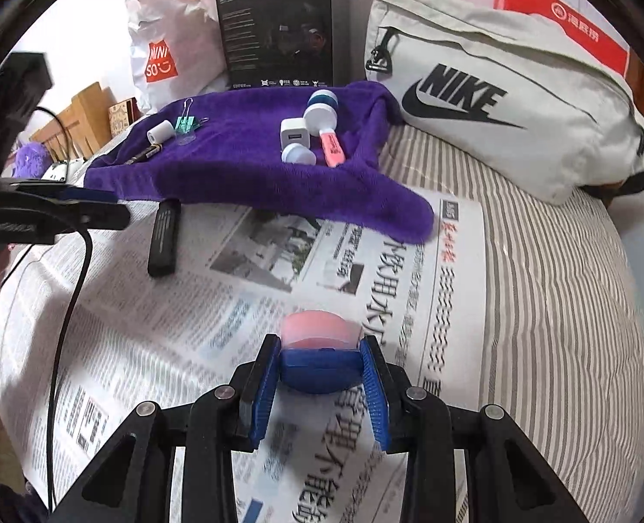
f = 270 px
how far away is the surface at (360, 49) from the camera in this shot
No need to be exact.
About 37cm.
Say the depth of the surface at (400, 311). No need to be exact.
The depth is 14cm.
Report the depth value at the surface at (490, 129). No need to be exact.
Close to 21cm.
